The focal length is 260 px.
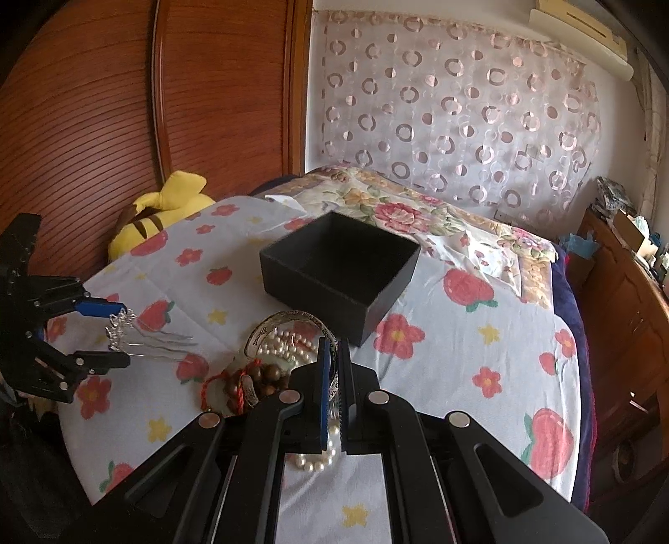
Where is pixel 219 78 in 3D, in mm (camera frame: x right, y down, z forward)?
(-450, -803, 701)

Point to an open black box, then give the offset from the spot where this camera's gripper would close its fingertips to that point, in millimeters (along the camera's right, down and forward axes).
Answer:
[341,268], offset (9, -54, 200)

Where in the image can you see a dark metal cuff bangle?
(289, 324)

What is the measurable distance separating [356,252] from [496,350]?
21.0cm

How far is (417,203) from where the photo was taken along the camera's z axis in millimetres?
1209

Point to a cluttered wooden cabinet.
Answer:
(627, 293)

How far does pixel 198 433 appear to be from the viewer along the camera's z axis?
0.058 meters

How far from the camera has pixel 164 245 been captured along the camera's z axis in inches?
14.16

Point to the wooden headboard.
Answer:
(84, 126)

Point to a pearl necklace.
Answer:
[289,345]

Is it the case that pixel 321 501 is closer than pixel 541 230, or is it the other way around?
pixel 321 501

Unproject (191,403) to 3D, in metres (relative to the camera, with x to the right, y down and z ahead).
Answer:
(-0.123, 0.105, 0.181)

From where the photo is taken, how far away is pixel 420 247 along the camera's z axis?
27.5cm

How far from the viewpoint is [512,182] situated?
4.879ft

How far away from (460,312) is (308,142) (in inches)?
92.53

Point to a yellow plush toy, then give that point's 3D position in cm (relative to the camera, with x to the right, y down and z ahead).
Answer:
(167, 209), at (-49.3, -21.5, 63.1)

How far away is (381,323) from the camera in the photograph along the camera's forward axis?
265 mm

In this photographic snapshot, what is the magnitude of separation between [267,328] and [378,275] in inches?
5.94

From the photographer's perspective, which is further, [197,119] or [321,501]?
[197,119]

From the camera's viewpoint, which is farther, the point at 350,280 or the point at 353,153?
the point at 353,153

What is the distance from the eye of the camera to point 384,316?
0.265 meters

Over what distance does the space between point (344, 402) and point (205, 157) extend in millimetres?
1077

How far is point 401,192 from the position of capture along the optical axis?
1.279 m
